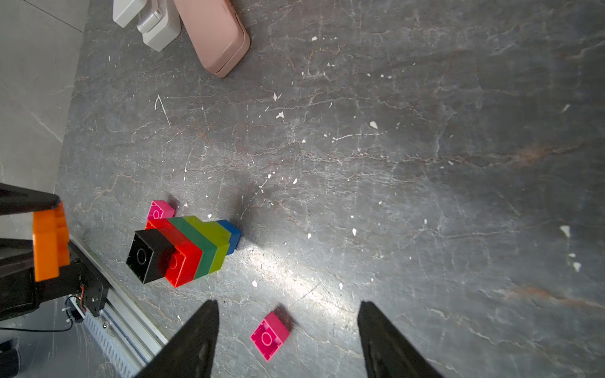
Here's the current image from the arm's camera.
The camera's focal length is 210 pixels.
**Question:** please estimate depth for the orange brick at (x=49, y=242)
a. 23.8 inches
b. 5.5 inches
c. 11.4 inches
**Answer:** b. 5.5 inches

**Question:** Of the red block at (x=183, y=249) and the point at (x=59, y=133), which is a longer way from the camera?
a. the red block at (x=183, y=249)
b. the point at (x=59, y=133)
**Answer:** b. the point at (x=59, y=133)

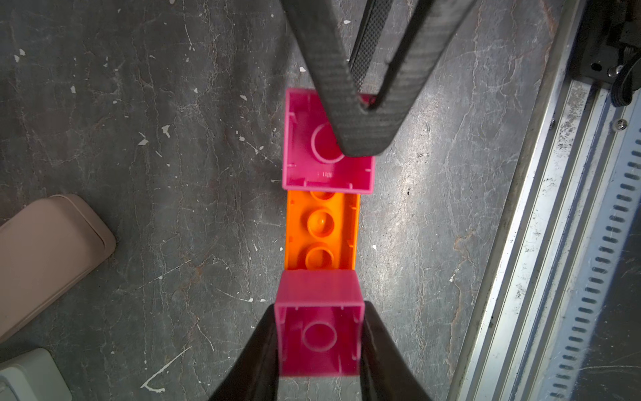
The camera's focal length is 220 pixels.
**Question:** please estimate depth for the pink brick at (x=318, y=342)
a. 3.0 inches
b. 1.8 inches
**Answer:** a. 3.0 inches

**Question:** Of the point at (x=61, y=267) and the point at (x=316, y=366), which is a longer way from the camera?
a. the point at (x=316, y=366)
b. the point at (x=61, y=267)
**Answer:** b. the point at (x=61, y=267)

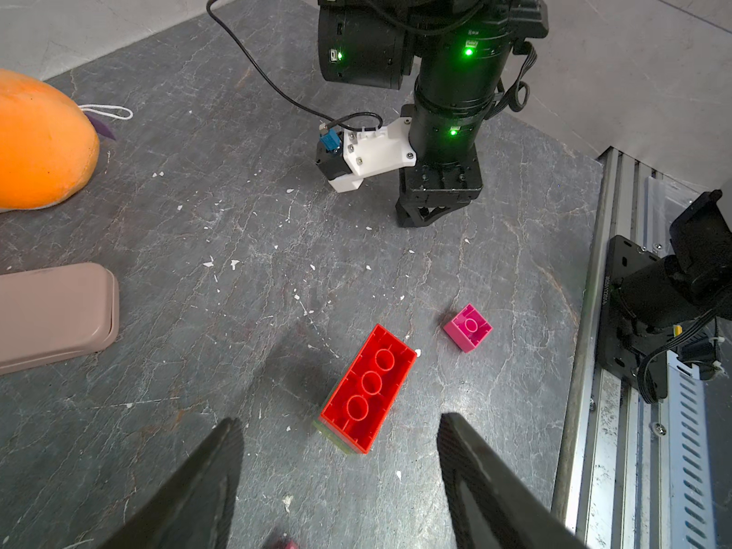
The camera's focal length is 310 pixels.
**Question:** please estimate depth for the black base plate at (x=618, y=270)
a. 8.2 inches
b. 16.4 inches
c. 4.1 inches
d. 2.0 inches
**Answer:** b. 16.4 inches

**Question:** Of the point at (x=175, y=27) and the point at (x=87, y=192), which is a longer way from the camera?
a. the point at (x=175, y=27)
b. the point at (x=87, y=192)
**Answer:** a. the point at (x=175, y=27)

